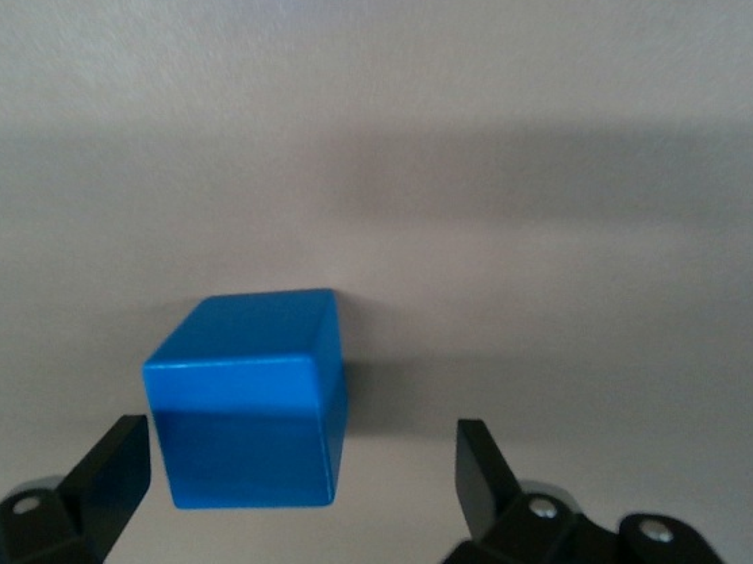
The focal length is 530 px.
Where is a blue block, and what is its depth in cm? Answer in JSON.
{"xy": [245, 384], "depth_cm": 13.9}
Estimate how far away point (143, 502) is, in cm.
21.2
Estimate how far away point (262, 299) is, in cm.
17.8
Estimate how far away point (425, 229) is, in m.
0.17
